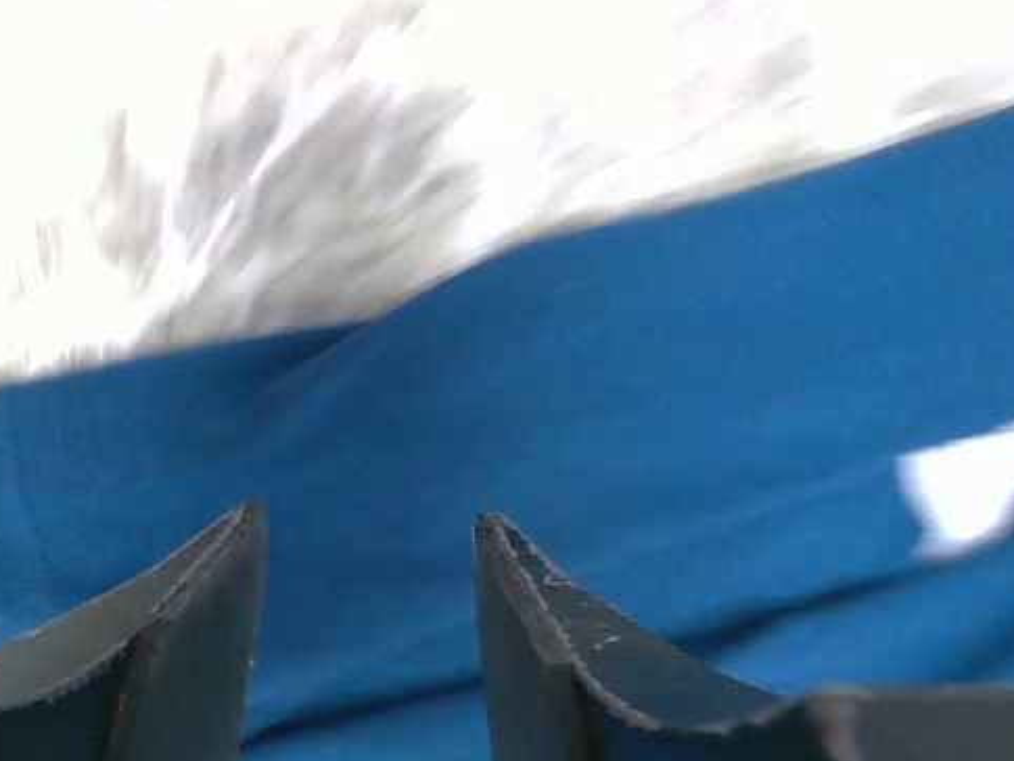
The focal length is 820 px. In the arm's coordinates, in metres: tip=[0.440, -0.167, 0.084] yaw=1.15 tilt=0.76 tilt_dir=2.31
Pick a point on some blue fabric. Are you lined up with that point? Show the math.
Blue fabric: pixel (688, 394)
Going straight down, the gripper lands at: (297, 461)
Gap right in the picture ≈ 0.110 m
Gap up in the picture ≈ 0.013 m
Picture right, in the arm's axes = (cos(yaw), sin(yaw)) = (cos(1.15), sin(1.15)) = (0.408, 0.913)
Picture up, in the arm's axes = (-sin(yaw), cos(yaw)) = (-0.913, 0.408)
Move = gap right · picture right + gap up · picture up = 0.110 · (0.408, 0.913) + 0.013 · (-0.913, 0.408) = (0.033, 0.106) m
Target = tip + move = (0.440, -0.167) + (0.033, 0.106) = (0.473, -0.061) m
Length of the move = √(0.033² + 0.106²) = 0.111 m
Lined up (within 0.02 m)? 0.111 ≥ 0.02, so no
